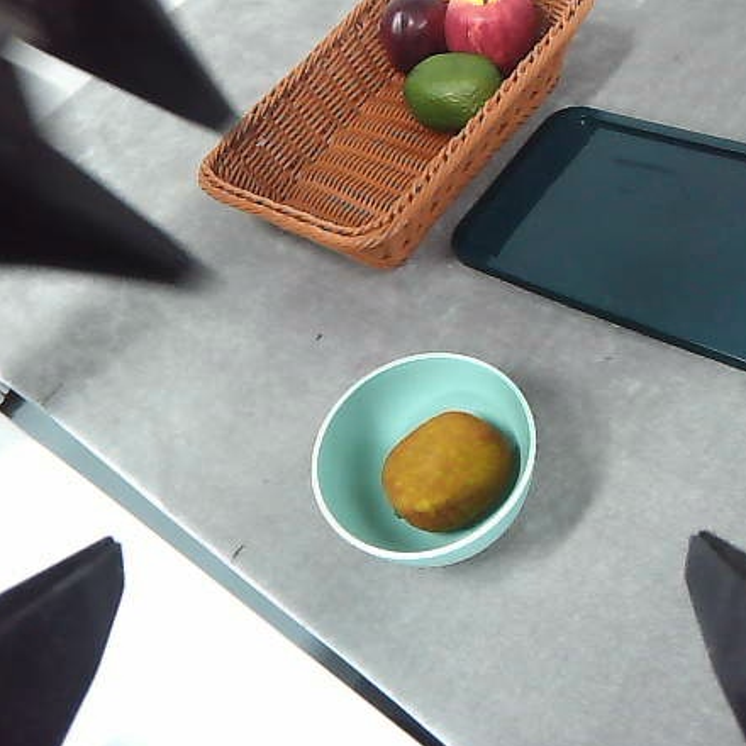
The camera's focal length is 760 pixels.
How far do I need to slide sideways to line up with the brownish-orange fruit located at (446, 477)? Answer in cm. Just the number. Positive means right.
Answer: 2.1
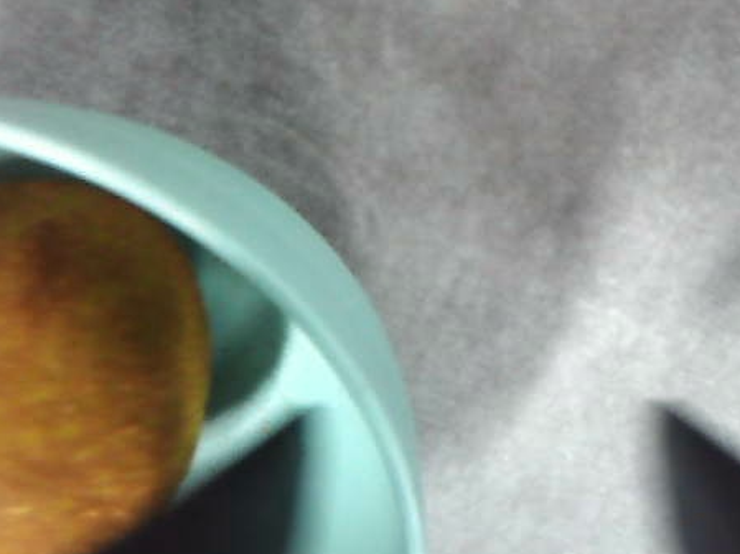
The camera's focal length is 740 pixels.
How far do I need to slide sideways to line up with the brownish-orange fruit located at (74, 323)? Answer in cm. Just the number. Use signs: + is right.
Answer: -5.8
